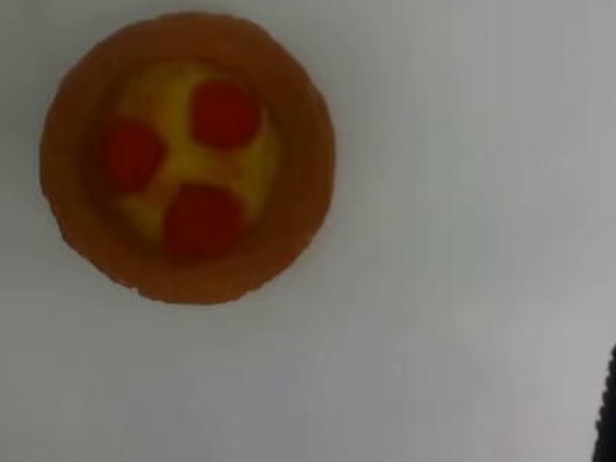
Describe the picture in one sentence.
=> A small round pizza-like item with a brown rim, yellow center and three red spots sits on a plain whitish surface, with a dark ridged object at the lower right edge.
How far is the surface at (182, 325) located from the tart at (188, 157)?
=> 6 centimetres
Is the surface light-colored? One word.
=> Yes
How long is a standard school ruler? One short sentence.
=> A standard school ruler is about 30 centimeters long.
Say how far the surface at (465, 381) is from the surface at (141, 394).
=> 9 centimetres
How far away from the viewer does the tart at (188, 157) sit?
=> 22 centimetres
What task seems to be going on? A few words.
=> Possibly reaching for a toy-like pizza
Find the distance between the surface at (465, 381) and the camera.
=> 26 centimetres
